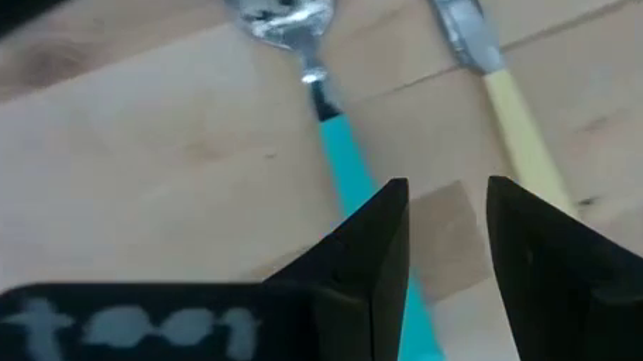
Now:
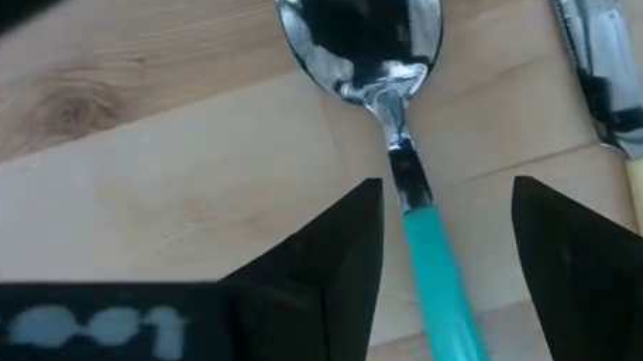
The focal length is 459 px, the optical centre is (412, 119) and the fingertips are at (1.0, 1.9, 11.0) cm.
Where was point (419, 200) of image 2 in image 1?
[331, 111]
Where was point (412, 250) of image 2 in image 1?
[329, 150]
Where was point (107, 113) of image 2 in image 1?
[71, 64]
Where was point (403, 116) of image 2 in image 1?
[315, 53]
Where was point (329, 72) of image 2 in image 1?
[256, 21]
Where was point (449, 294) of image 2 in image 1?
[360, 183]
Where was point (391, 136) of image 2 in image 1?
[307, 68]
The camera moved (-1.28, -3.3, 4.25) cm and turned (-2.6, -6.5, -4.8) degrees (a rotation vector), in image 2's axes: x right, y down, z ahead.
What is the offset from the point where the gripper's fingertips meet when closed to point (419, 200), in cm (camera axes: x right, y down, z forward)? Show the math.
Match in image 1: (331, 111)
Lens distortion: small
With the camera's turn undone = (331, 111) rotated by (2.6, 6.5, 4.8) degrees = (386, 86)
Parallax in y = 86 − 200 = -114 px
Pixels from centre = 86 − 119 = -33 px
Depth = (focal length × move down − pixels from centre × move ahead) / parallax = (459 × (-3.3) − (-33) × 4.25) / (-114) = (-1514.7 − (-140.25)) / (-114) = -1374.45 / (-114) = 12.1 cm
Right of the camera = (x − centre x) × depth / focal length = (419 − 412) × 12.1 / 459 = 0.2 cm
Down from the camera = (y − centre y) × depth / focal length = (200 − 119) × 12.1 / 459 = 2.1 cm
Offset = (right, down, depth) − fingertips = (0.2, 2.1, 12.1) − (1.0, 1.9, 11.0) = (-0.8, 0.2, 1.1) cm
Would closing now pinch that exact spot? maybe
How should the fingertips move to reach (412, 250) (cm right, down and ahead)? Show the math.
Match in image 1: (329, 150)
Lens distortion: small
With the camera's turn undone = (329, 150) rotated by (2.6, 6.5, 4.8) degrees = (381, 124)
Parallax in y = 124 − 250 = -126 px
Pixels from centre = 124 − 119 = 5 px
Depth = (focal length × move down − pixels from centre × move ahead) / parallax = (459 × (-3.3) − 5 × 4.25) / (-126) = (-1514.7 − 21.25) / (-126) = -1535.95 / (-126) = 12.2 cm
Right of the camera = (x − centre x) × depth / focal length = (412 − 412) × 12.2 / 459 = 0.0 cm
Down from the camera = (y − centre y) × depth / focal length = (250 − 119) × 12.2 / 459 = 3.5 cm
Offset = (right, down, depth) − fingertips = (0.0, 3.5, 12.2) − (1.0, 1.9, 11.0) = (-1.0, 1.6, 1.2) cm
Would closing now pinch that exact spot? no
